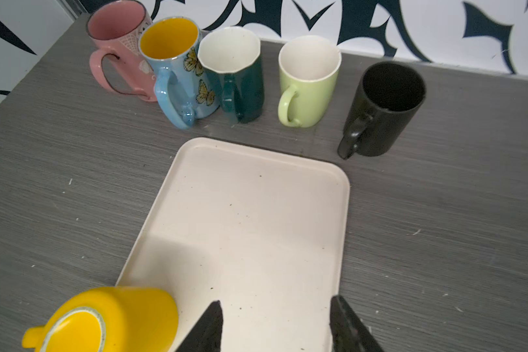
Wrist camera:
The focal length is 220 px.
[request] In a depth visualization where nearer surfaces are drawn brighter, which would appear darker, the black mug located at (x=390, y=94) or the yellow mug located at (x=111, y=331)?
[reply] the black mug
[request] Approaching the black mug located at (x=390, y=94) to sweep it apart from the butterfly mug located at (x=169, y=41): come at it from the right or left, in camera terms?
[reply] left
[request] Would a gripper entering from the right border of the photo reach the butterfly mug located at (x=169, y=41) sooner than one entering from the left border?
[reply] no
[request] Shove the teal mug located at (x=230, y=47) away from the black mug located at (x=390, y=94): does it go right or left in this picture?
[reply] left
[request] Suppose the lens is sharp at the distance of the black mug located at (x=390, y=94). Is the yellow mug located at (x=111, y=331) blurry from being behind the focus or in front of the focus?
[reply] in front of the focus
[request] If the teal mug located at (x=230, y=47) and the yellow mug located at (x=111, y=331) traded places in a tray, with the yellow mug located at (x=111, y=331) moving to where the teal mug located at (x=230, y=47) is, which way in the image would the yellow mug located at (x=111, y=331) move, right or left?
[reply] right
